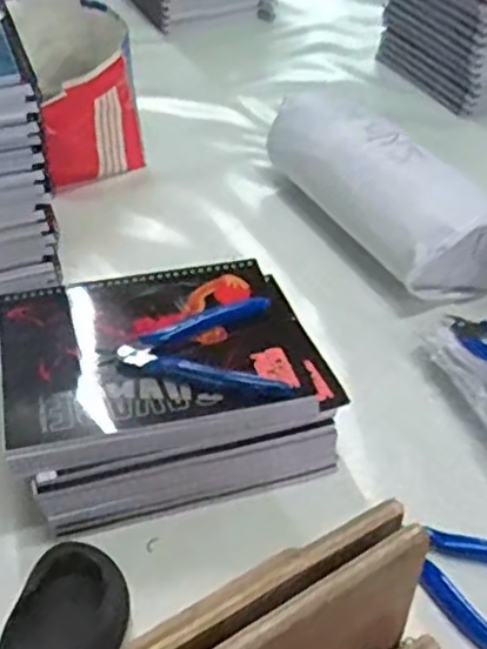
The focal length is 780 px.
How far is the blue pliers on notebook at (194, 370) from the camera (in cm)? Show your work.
Edges: (114, 357), (269, 307)
True span ~ 11.2 cm
Apparent span = sqrt((269 - 114)**2 + (357 - 307)**2) = 163 px
Depth = focal length * true span / apparent span = 780 * 11.2 / 163 = 53.6 cm
